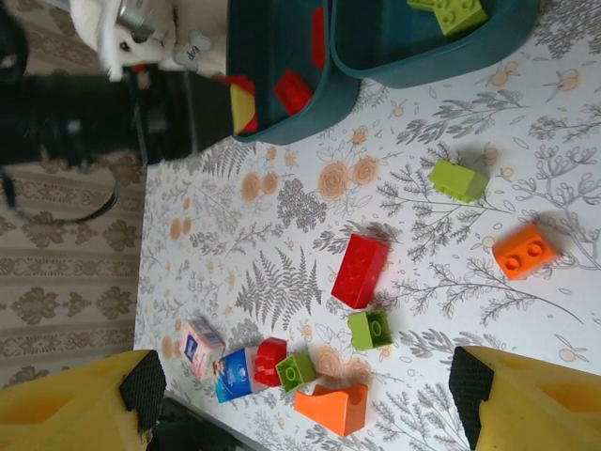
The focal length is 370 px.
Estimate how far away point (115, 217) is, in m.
0.775
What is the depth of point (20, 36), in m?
0.209
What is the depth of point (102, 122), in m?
0.238
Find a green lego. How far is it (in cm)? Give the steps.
Location: (455, 180)
Edge pixels: (432, 171), (483, 192)
Apparent span = sqrt((483 - 432)**2 + (192 - 171)**2) = 55 px
True span ~ 4.3 cm
Depth = focal length * true span / apparent span = 370 * 4.3 / 55 = 28.9 cm
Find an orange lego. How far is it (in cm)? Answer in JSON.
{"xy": [339, 409], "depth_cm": 32.5}
